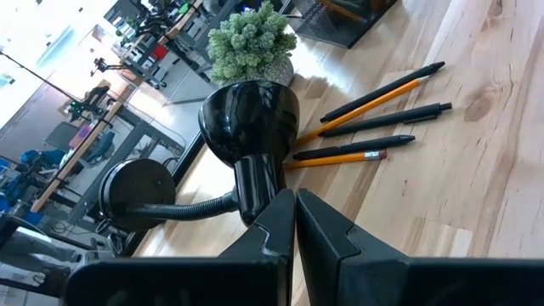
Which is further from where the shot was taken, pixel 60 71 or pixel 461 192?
pixel 60 71

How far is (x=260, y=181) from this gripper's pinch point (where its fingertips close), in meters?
0.15

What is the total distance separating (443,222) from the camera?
0.674 feet

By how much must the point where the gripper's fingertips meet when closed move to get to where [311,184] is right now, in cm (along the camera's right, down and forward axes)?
(3.3, 1.5, 20.6)

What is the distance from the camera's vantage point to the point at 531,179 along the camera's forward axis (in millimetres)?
185

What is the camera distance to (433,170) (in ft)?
0.76

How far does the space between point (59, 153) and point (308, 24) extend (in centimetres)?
365.7

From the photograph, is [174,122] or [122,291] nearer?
[122,291]

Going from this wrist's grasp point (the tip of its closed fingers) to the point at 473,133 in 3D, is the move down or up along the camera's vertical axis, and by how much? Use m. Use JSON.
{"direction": "up", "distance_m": 0.037}

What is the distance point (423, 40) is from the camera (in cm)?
33.1

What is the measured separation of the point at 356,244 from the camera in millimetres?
63

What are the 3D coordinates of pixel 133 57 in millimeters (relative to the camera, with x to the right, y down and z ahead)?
(-1806, -1264, 3529)

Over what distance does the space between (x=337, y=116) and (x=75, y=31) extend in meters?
4.22

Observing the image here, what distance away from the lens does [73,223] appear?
2.95 meters

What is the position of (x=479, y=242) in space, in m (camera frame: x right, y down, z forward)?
(0.139, 0.059, 0.184)

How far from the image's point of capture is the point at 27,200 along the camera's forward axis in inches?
106.13

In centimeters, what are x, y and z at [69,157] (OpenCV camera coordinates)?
(-218.8, 2.7, 291.5)

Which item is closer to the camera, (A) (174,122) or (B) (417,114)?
(B) (417,114)

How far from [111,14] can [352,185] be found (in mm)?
4211

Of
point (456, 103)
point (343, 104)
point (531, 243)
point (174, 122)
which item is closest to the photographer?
point (531, 243)

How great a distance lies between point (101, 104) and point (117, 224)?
10.916 feet

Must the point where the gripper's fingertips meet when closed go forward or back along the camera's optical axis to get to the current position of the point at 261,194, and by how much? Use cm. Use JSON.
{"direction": "forward", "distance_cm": 14.8}

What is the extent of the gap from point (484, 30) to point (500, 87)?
0.289 ft

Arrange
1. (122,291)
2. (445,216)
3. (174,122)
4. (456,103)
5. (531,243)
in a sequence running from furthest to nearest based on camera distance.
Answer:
1. (174,122)
2. (456,103)
3. (445,216)
4. (531,243)
5. (122,291)

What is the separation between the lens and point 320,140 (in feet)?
1.13

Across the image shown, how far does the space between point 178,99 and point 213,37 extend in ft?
12.84

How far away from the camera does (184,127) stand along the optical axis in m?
3.39
